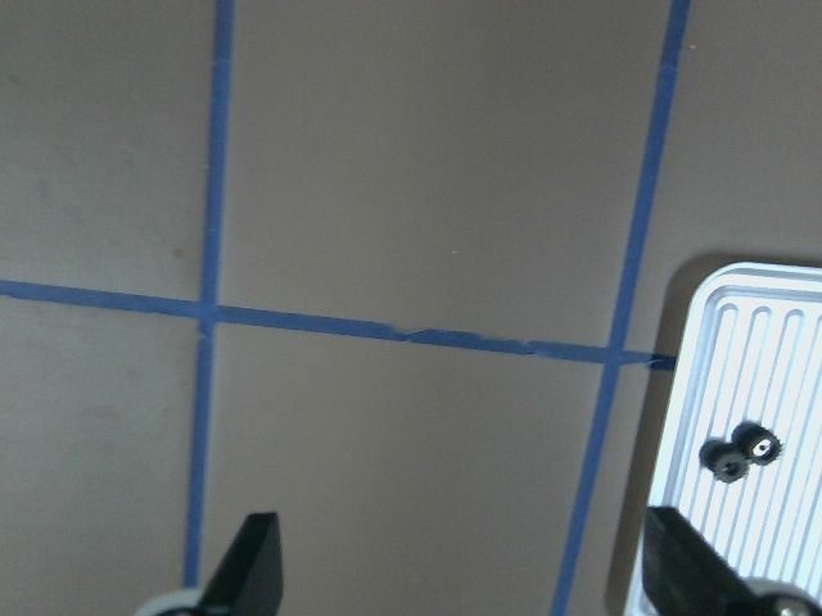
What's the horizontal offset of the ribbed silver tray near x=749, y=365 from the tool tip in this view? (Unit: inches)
7.5 inches right

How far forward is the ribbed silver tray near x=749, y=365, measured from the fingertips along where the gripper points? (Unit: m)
0.203 meters

